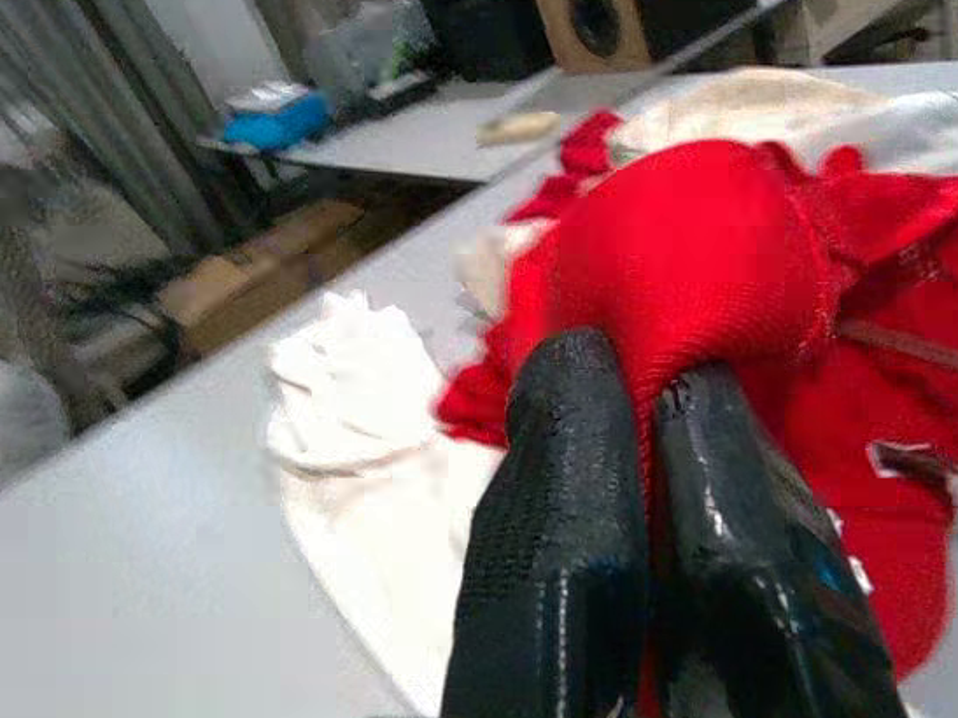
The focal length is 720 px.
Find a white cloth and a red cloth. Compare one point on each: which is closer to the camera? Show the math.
White cloth: at (379, 492), depth ~ 40.7 cm
Red cloth: at (710, 253), depth ~ 8.9 cm
Compare the depths: 8.9 < 40.7
Answer: red cloth
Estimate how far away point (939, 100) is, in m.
0.386
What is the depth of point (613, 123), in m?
0.714
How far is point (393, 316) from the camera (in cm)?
57.7
